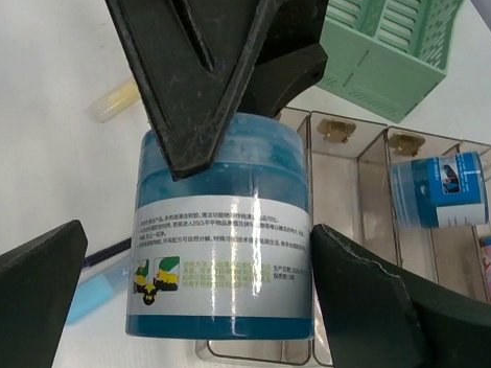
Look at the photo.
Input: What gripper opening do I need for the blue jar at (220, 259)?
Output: approx. 5.7 cm
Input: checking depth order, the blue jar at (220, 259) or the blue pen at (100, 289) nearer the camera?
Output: the blue jar
